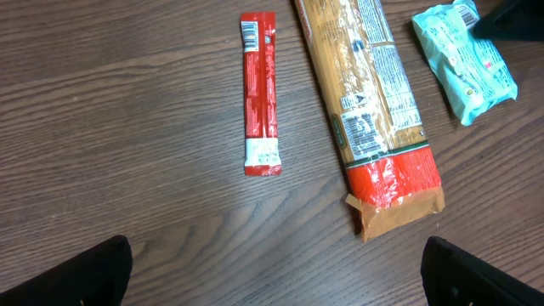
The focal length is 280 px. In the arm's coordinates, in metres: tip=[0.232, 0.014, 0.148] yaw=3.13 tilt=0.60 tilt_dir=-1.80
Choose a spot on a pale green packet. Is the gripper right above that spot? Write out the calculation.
Pale green packet: at (469, 68)
Going straight down, the gripper lands at: (246, 212)
Offset right in the picture ≈ 0.215 m
Offset up in the picture ≈ 0.141 m
Picture right, in the arm's axes = (cos(yaw), sin(yaw)) = (cos(3.13), sin(3.13)) = (-1.000, 0.012)
Picture up, in the arm's axes = (-sin(yaw), cos(yaw)) = (-0.012, -1.000)
Move = offset right × picture right + offset up × picture up = 0.215 × (-1.000, 0.012) + 0.141 × (-0.012, -1.000) = (-0.217, -0.138) m
Target = tip + move = (0.232, 0.014) + (-0.217, -0.138) = (0.015, -0.124) m
Distance to move = √((-0.217)² + (-0.138)²) = 0.257 m
Lined up (within 0.02 m)? 0.257 ≥ 0.02, so no
